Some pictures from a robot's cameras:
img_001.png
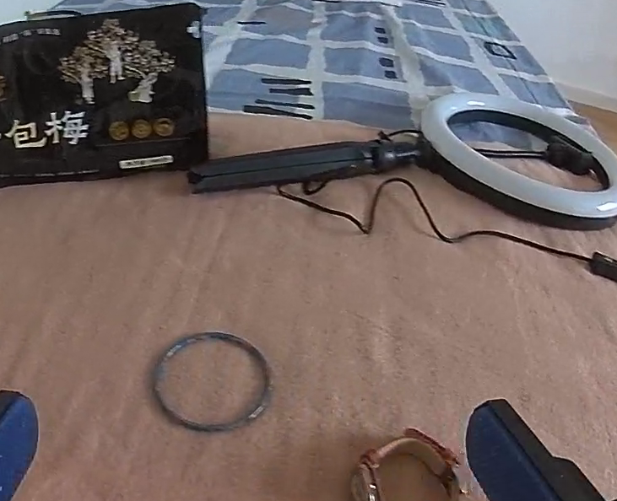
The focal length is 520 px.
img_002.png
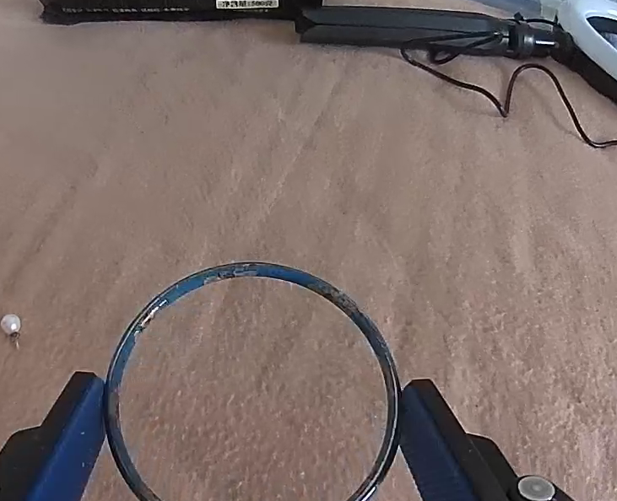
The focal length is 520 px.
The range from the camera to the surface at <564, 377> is 207 mm.
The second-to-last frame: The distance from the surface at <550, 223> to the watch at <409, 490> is 293 mm.
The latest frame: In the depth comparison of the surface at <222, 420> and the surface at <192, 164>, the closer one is the surface at <222, 420>.
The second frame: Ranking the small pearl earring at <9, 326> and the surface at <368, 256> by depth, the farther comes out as the surface at <368, 256>.
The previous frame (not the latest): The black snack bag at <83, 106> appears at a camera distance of 401 mm.
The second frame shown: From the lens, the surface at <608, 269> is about 248 mm away.
